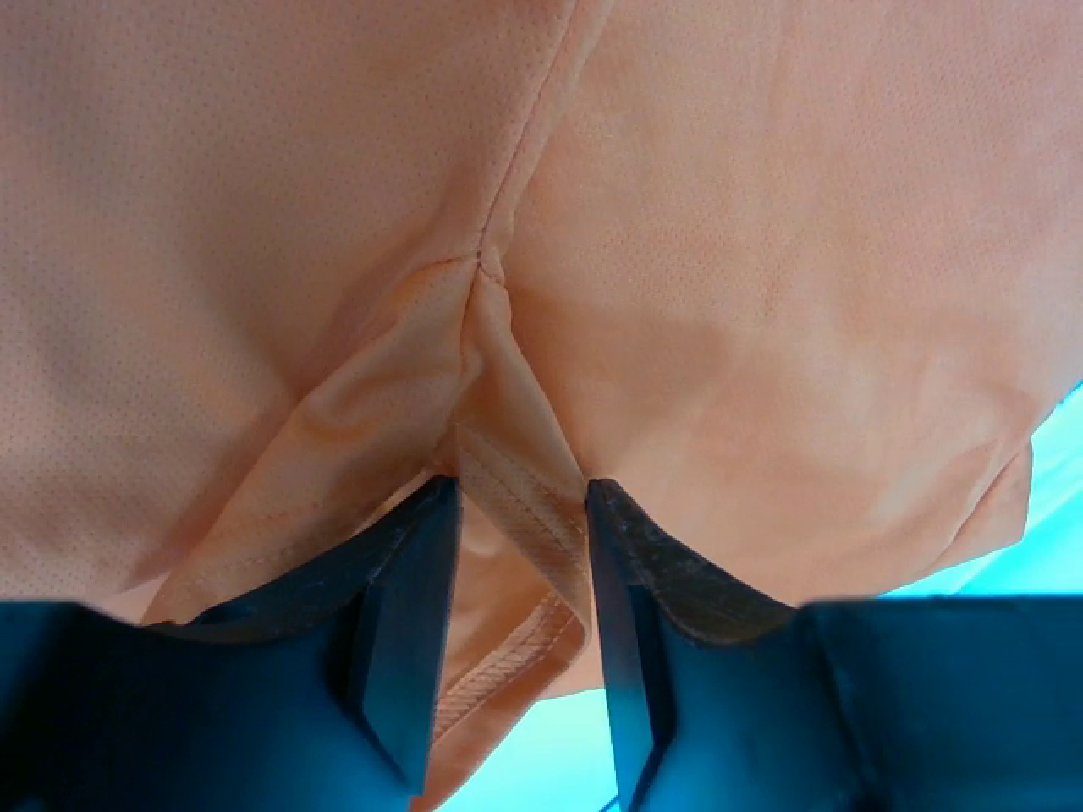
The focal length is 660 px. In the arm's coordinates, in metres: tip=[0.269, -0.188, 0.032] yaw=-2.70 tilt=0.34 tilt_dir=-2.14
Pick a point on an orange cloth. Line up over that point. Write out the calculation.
Orange cloth: at (738, 261)
Going straight down, the gripper lands at: (520, 481)
Offset right in the image: about 0.050 m
Offset up in the image: about 0.044 m
Image right, in the arm's axes = (cos(yaw), sin(yaw)) = (cos(-2.70), sin(-2.70)) = (-0.904, -0.427)
Image up, in the arm's axes = (-sin(yaw), cos(yaw)) = (0.427, -0.904)
Move = offset right * image right + offset up * image up = 0.050 * (-0.904, -0.427) + 0.044 * (0.427, -0.904) = (-0.026, -0.061) m
Goal = tip + move = (0.269, -0.188) + (-0.026, -0.061) = (0.243, -0.249) m
Length of the move = sqrt((-0.026)^2 + (-0.061)^2) = 0.066 m
Lined up already (within 0.02 m)? 0.066 >= 0.02, so no
